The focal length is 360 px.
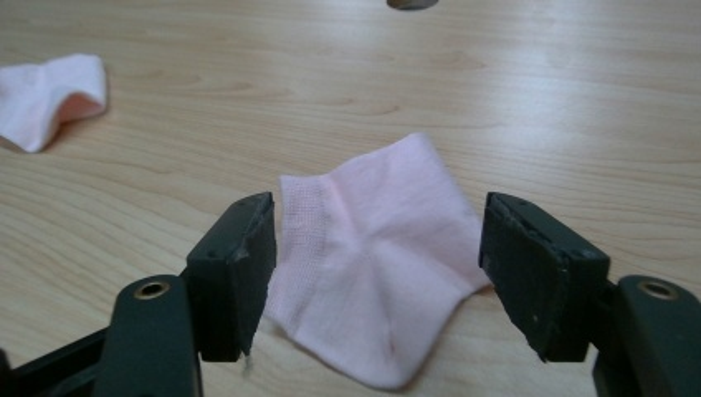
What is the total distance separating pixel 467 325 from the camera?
145 millimetres

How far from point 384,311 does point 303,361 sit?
0.127ft

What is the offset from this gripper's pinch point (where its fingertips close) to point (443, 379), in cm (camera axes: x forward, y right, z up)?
(2.1, 2.6, -6.1)

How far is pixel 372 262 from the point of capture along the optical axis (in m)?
0.168

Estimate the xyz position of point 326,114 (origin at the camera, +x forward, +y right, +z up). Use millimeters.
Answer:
(242, -16, 56)

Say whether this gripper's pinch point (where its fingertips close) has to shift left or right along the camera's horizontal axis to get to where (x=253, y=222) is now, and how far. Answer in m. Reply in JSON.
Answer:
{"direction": "left", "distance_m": 0.030}

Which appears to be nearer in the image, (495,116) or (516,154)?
(516,154)

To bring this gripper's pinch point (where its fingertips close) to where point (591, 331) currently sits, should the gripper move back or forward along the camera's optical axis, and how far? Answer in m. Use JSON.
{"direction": "back", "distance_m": 0.045}

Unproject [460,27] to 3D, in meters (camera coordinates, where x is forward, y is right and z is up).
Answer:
(0.297, 0.092, 0.142)

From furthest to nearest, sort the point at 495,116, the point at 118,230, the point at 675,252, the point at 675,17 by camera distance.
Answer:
the point at 675,17 → the point at 495,116 → the point at 118,230 → the point at 675,252

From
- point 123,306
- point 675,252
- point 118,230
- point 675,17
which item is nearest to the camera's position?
point 123,306

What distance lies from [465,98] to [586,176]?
0.088 meters

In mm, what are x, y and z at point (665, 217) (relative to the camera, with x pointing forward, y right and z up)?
(166, 147, -9)

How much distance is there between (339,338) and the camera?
0.148 meters

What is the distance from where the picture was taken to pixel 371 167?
8.02 inches

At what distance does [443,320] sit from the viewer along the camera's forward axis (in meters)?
0.148

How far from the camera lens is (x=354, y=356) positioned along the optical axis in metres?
0.143

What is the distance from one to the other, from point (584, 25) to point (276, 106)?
0.808ft

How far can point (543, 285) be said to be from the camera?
7.1 centimetres

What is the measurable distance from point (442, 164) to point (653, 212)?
0.100 meters

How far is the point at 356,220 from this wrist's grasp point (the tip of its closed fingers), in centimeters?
7.2

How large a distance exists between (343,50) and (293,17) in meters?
0.088

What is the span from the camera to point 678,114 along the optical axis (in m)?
0.206

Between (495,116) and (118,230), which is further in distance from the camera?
(495,116)

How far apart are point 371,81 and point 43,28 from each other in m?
0.394

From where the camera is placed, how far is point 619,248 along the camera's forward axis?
0.159 metres

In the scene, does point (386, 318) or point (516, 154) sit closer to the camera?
point (386, 318)
